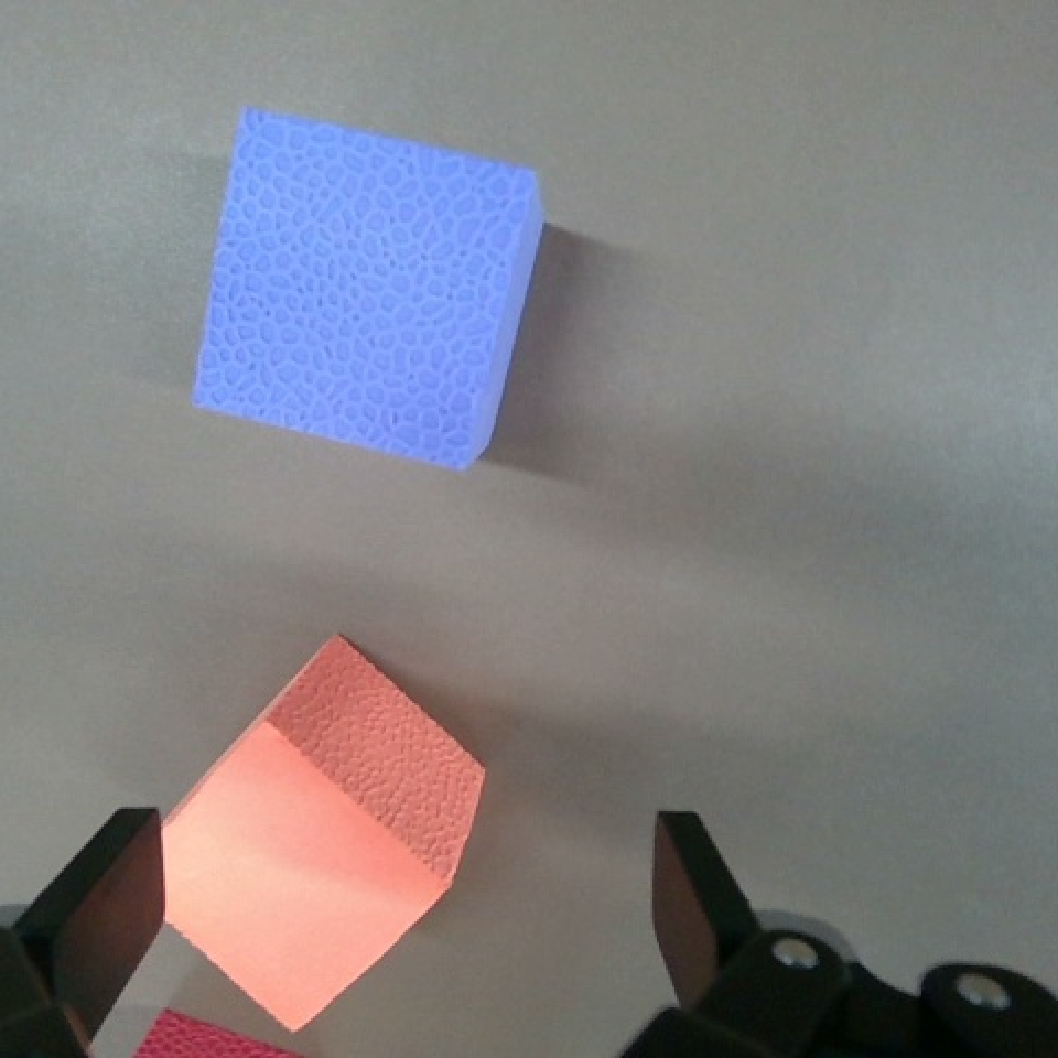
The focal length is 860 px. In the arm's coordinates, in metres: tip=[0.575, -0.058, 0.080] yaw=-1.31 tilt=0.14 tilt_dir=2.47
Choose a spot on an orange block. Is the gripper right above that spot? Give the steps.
Orange block: pixel (327, 847)
Where the gripper would land: (458, 702)
Error right in the image: about -0.024 m
Error up in the image: about -0.013 m
Image right, in the arm's axes = (cos(yaw), sin(yaw)) = (cos(-1.31), sin(-1.31)) = (0.258, -0.966)
Image up, in the arm's axes = (-sin(yaw), cos(yaw)) = (0.966, 0.258)
Move = error right * image right + error up * image up = -0.024 * (0.258, -0.966) + (-0.013) * (0.966, 0.258) = (-0.019, 0.020) m
Goal = tip + move = (0.575, -0.058) + (-0.019, 0.020) = (0.556, -0.038) m
Distance to move = sqrt((-0.019)^2 + 0.020^2) = 0.028 m
Lined up (within 0.02 m)? 0.028 >= 0.02, so no
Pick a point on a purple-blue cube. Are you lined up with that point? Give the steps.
Purple-blue cube: pixel (369, 289)
Where the gripper would land: (458, 702)
Error right in the image: about -0.008 m
Error up in the image: about 0.109 m
Image right, in the arm's axes = (cos(yaw), sin(yaw)) = (cos(-1.31), sin(-1.31)) = (0.258, -0.966)
Image up, in the arm's axes = (-sin(yaw), cos(yaw)) = (0.966, 0.258)
Move = error right * image right + error up * image up = -0.008 * (0.258, -0.966) + 0.109 * (0.966, 0.258) = (0.103, 0.036) m
Goal = tip + move = (0.575, -0.058) + (0.103, 0.036) = (0.678, -0.022) m
Distance to move = sqrt(0.103^2 + 0.036^2) = 0.109 m
Lined up (within 0.02 m)? 0.109 >= 0.02, so no
